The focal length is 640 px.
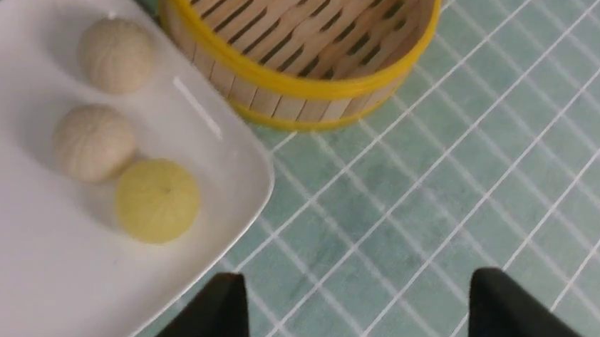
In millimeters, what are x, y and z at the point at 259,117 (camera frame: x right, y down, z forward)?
(-31, -40, 502)

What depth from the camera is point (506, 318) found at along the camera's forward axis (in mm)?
95

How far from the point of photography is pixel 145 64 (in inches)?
18.82

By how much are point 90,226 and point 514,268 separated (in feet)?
1.070

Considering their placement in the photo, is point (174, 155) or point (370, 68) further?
point (370, 68)

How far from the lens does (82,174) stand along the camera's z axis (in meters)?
0.439

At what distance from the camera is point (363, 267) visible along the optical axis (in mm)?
488

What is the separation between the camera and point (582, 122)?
595 millimetres

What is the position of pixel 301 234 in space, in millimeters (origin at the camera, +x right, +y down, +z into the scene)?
(1, 50, 486)

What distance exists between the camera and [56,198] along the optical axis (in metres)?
0.449

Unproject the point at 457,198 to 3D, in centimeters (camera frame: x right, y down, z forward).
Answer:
(13.0, 2.5, 53.2)

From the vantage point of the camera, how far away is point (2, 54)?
1.565ft

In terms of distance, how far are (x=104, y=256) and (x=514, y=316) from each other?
384 mm

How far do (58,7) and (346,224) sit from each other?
0.893 ft

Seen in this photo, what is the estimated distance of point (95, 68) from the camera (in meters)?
0.459

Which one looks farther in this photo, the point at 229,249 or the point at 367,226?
the point at 367,226

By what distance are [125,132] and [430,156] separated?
0.248 metres

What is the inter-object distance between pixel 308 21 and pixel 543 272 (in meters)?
0.282

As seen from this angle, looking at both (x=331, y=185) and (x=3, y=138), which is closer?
(x=3, y=138)

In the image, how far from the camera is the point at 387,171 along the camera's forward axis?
0.525 metres

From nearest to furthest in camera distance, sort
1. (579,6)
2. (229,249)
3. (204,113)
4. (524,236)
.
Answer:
(229,249)
(204,113)
(524,236)
(579,6)

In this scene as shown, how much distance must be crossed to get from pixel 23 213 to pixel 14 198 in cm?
1.2

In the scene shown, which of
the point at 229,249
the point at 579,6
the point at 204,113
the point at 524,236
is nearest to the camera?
the point at 229,249
